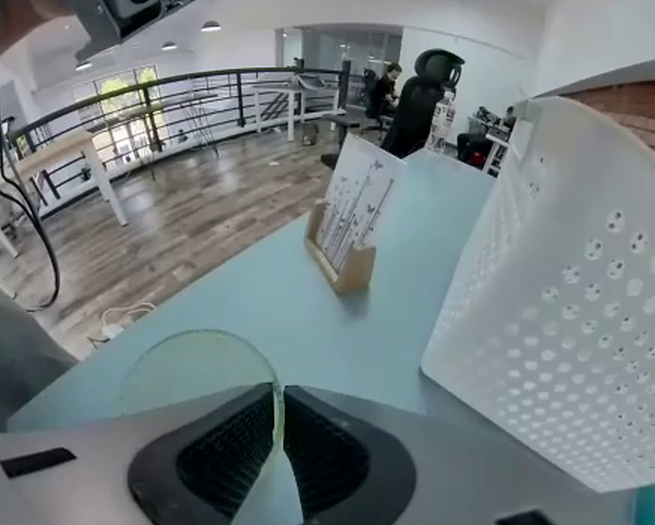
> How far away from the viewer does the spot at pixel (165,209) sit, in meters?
It's roughly 1.569m from the lens.
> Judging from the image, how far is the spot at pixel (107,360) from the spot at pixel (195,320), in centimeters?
Just about 10.2cm.
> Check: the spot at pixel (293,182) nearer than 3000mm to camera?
Yes
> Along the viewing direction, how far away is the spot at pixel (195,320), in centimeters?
The depth is 19.8cm.
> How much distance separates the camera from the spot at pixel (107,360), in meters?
Roughly 0.143m.
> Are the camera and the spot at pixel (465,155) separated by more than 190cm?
Yes
